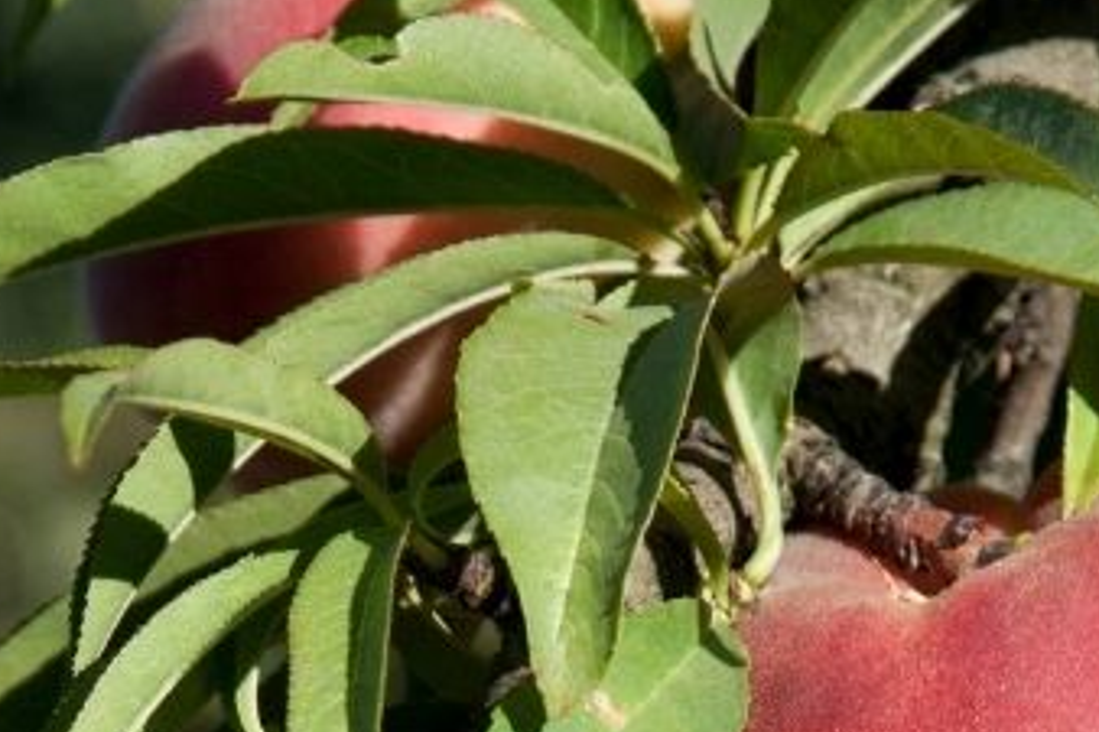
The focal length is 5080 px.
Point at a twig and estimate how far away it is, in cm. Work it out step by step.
Position in the image: (886, 515)
Endpoints: (785, 460), (993, 561)
Size in pixels = sqrt((993 - 785)^2 + (561 - 460)^2) = 231 px
Actual size: about 2.0 cm
Distance from the camera = focal length * actual size / size in pixels = 5080 * 2.0 / 231 = 44.0 cm
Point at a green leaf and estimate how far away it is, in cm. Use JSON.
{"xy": [141, 216], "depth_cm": 42.1}
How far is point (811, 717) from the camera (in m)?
0.427
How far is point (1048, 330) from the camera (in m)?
0.478
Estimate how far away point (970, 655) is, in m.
0.426
